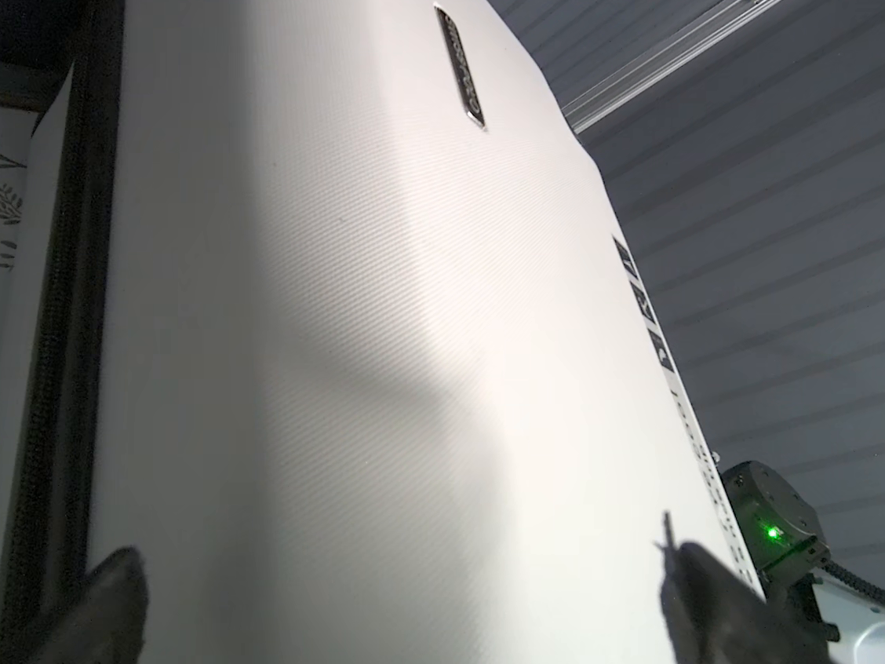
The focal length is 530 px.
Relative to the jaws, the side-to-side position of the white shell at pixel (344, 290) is 13 mm left.
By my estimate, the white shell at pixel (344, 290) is 121 mm from the camera.
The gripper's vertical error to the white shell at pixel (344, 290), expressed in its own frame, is 30 mm up.
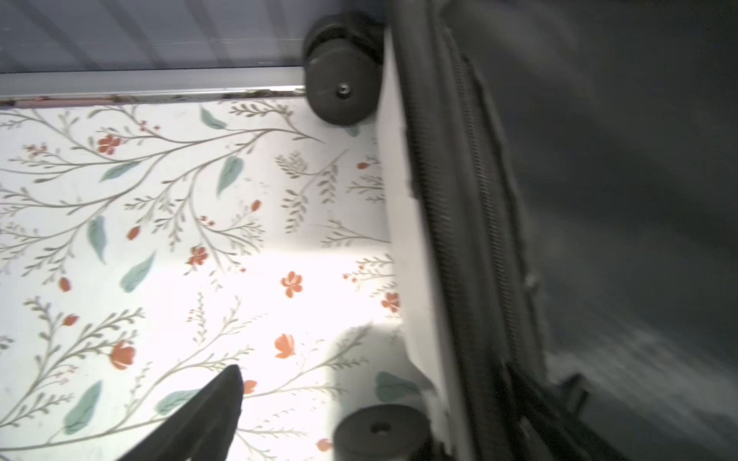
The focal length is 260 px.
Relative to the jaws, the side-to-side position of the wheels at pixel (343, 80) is 16 mm left.
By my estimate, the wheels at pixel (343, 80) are 180 mm from the camera.
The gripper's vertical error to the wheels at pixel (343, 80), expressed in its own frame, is 95 mm up.
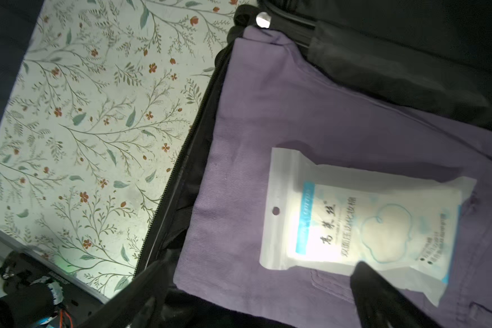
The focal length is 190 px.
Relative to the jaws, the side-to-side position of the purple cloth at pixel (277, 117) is 21 mm right.
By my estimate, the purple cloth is 197 mm from the camera.
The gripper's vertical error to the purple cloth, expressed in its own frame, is 40 mm up.
